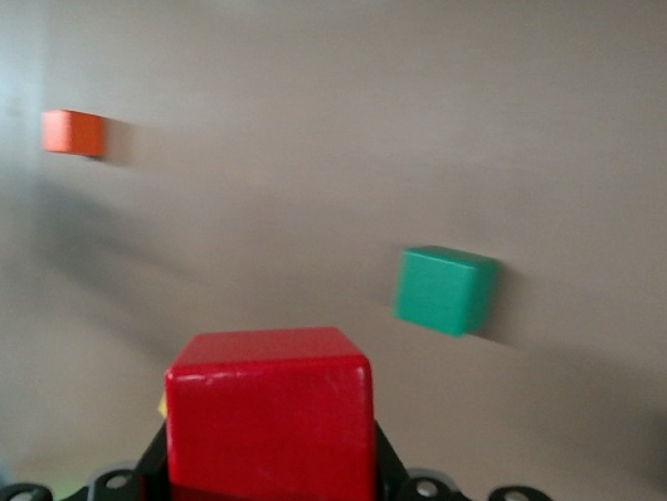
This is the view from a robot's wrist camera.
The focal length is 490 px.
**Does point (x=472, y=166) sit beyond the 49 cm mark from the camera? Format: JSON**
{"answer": false}

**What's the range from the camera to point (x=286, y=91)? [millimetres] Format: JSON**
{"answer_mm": 437}

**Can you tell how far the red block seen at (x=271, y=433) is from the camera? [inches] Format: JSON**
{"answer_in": 4.8}

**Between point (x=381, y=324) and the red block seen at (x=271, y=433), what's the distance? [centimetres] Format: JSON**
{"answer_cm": 28.0}

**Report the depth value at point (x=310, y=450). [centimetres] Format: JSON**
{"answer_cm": 12.1}

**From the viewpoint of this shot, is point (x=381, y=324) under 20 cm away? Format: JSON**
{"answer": false}

